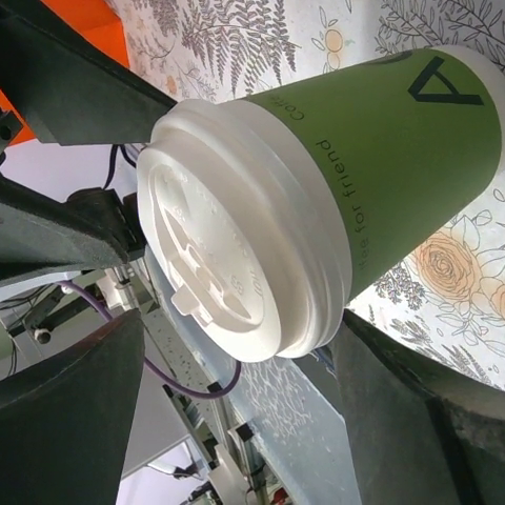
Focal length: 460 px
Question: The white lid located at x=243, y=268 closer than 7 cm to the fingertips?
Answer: Yes

